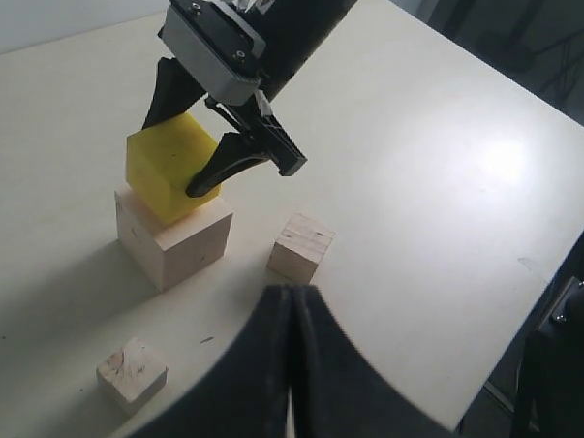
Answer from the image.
- I need to know: is the spot at pixel 35,79 nearer the camera than the spot at pixel 550,351 is?
= No
